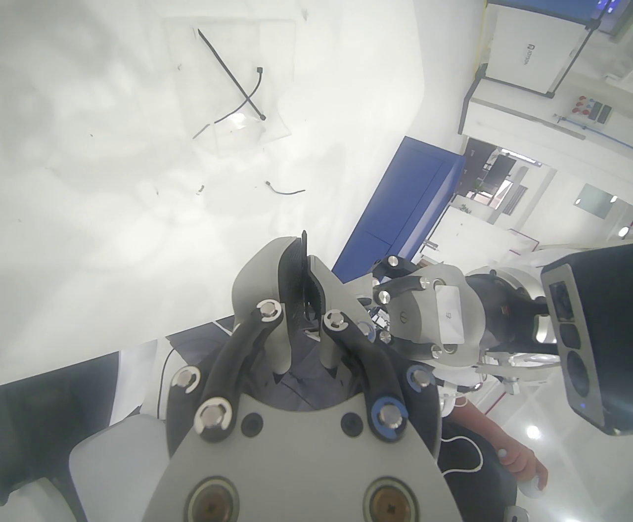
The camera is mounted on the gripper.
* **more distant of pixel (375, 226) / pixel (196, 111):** Pixel (375, 226).
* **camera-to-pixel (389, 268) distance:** 16.8 centimetres.
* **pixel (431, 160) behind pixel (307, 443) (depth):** 61.8 centimetres.
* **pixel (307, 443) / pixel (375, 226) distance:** 72.9 centimetres.
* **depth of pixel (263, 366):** 8.4 centimetres.
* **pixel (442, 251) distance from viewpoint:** 685.2 centimetres.
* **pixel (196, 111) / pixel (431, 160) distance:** 67.5 centimetres.
